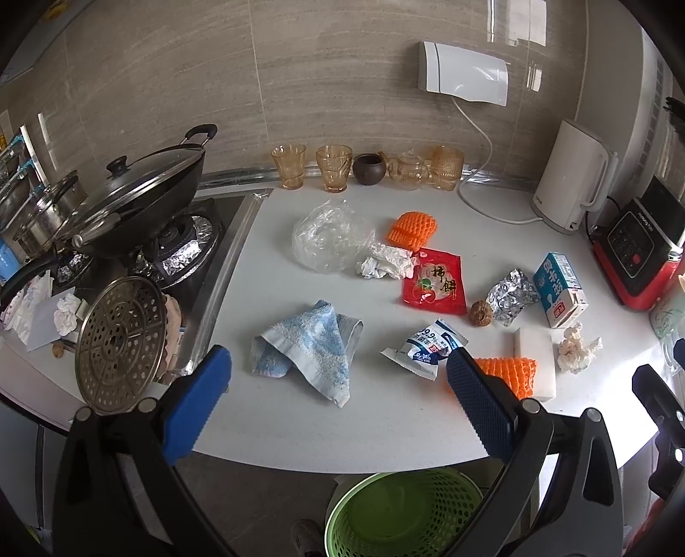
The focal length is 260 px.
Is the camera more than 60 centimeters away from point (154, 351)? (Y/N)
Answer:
N
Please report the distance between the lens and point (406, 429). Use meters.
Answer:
The depth is 0.24 meters.
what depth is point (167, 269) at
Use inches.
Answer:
Looks like 16 inches.
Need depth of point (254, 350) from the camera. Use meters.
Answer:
0.29 meters.
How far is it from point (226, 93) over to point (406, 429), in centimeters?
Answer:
Approximately 68 centimeters.
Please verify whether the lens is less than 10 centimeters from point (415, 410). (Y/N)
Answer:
N
